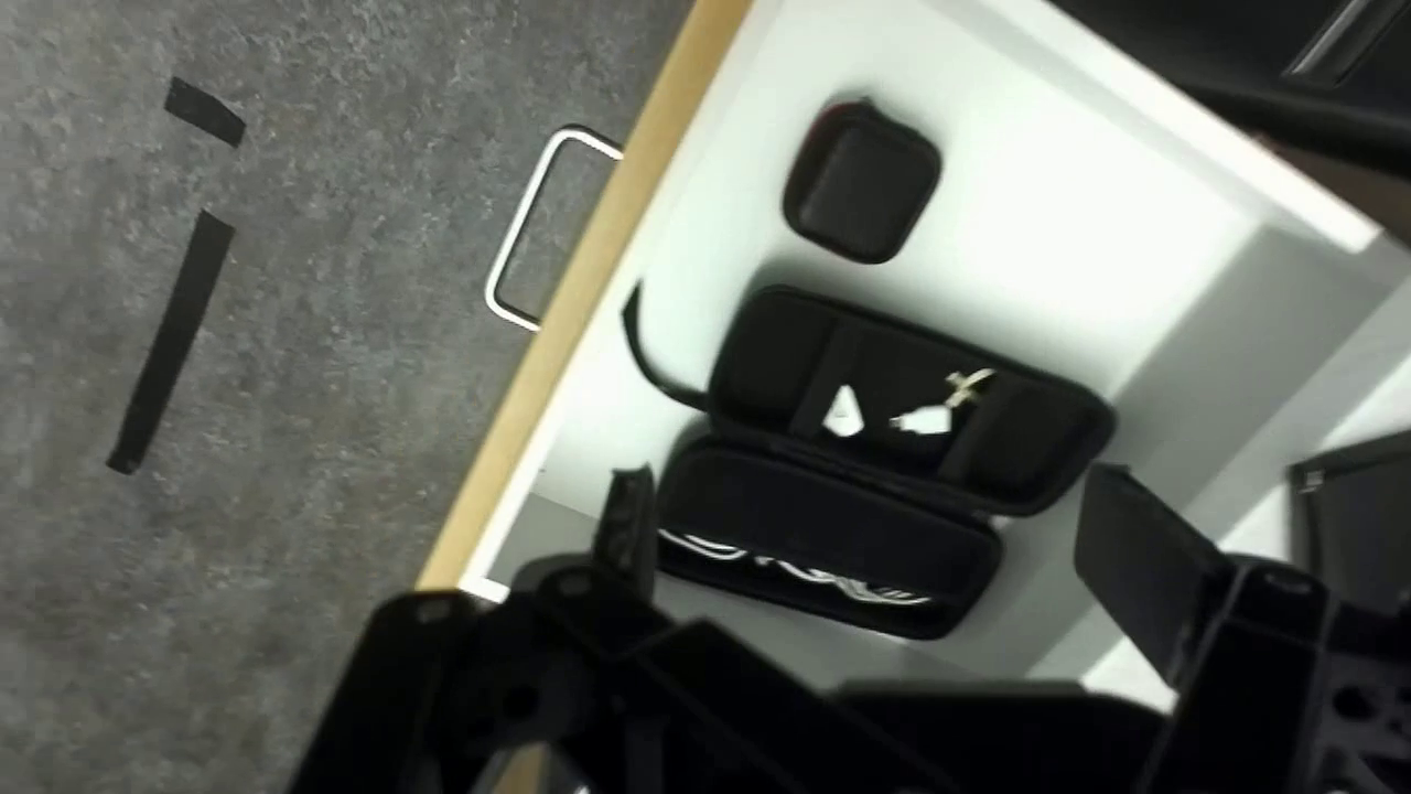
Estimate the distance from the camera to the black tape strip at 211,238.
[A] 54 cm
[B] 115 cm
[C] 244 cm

[B] 115 cm

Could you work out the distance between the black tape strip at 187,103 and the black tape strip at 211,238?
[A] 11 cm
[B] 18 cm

[B] 18 cm

